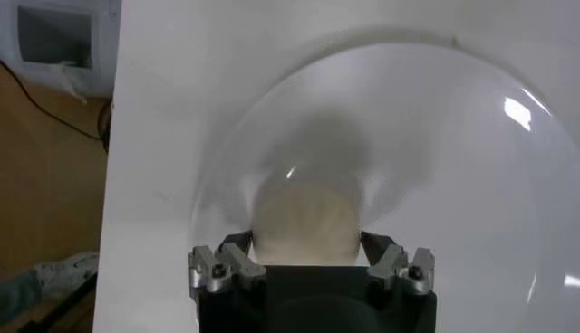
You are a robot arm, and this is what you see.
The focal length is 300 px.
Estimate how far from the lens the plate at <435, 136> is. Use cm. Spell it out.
twenty-four centimetres
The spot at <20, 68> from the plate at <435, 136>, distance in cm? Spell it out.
ninety-four centimetres
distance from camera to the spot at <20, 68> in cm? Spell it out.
seventy-three centimetres
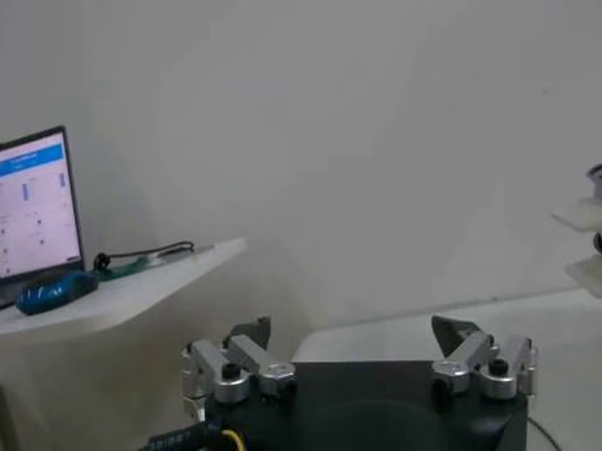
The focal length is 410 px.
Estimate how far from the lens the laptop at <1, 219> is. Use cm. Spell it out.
seventy-four centimetres
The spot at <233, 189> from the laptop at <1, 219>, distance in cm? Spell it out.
forty centimetres
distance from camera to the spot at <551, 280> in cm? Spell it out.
sixty-five centimetres
